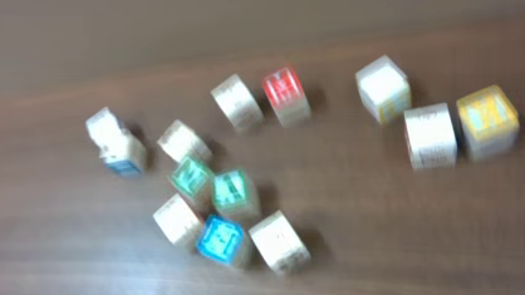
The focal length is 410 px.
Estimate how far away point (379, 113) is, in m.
0.34
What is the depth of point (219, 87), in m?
0.43
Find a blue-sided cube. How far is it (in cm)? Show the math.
Position in the image: (222, 237)
Opposite edges: (211, 259), (230, 221)
Size in pixels = √((230 − 211)² + (259 − 221)²) = 42 px
True size ≈ 3.4 cm
Distance = focal length × true size / size in pixels = 410 × 3.4 / 42 = 33.2 cm
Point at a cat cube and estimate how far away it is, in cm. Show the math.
Position in the image: (428, 124)
Opposite edges: (424, 106), (436, 165)
Size in pixels = √((436 − 424)² + (165 − 106)²) = 60 px
True size ≈ 4.6 cm
Distance = focal length × true size / size in pixels = 410 × 4.6 / 60 = 31.4 cm
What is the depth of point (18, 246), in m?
0.45
